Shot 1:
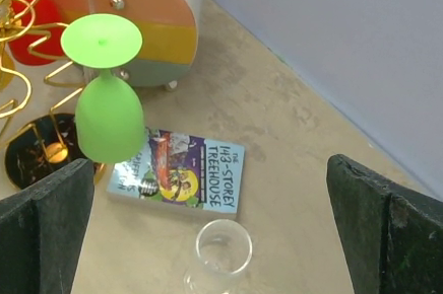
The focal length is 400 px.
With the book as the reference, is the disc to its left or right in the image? Left
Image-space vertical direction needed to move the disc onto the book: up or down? Down
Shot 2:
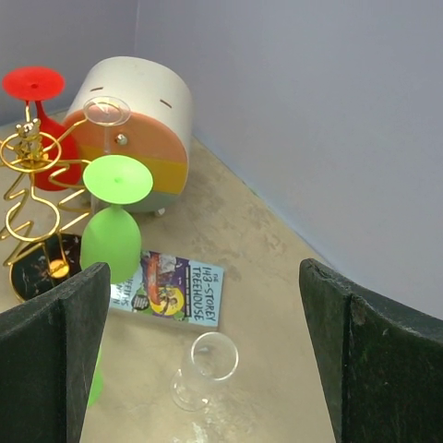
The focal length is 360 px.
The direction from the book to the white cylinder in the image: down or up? Up
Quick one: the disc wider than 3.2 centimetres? Yes
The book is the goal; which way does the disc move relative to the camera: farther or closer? Farther
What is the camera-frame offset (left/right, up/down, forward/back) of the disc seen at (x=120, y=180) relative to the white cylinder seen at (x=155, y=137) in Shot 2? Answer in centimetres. 1.4 centimetres left, then 9.1 centimetres down, then 17.9 centimetres back
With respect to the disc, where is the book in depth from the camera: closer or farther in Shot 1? Farther
